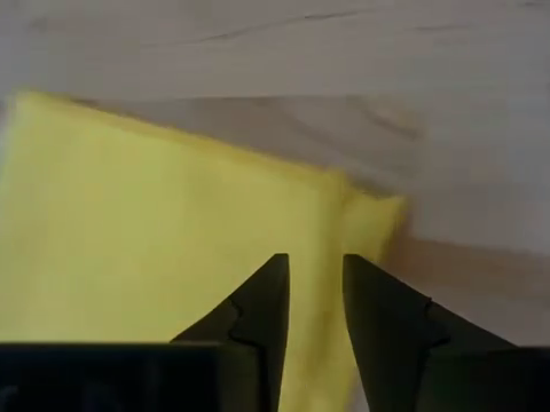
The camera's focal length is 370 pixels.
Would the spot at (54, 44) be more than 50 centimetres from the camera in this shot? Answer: No
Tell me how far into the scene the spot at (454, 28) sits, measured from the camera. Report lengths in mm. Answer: 114 millimetres
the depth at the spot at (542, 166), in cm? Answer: 10.2 centimetres
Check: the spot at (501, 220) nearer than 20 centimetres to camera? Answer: Yes
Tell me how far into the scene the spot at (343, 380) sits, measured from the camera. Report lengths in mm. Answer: 125 millimetres
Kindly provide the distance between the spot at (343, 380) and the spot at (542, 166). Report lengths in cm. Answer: 9.2 centimetres
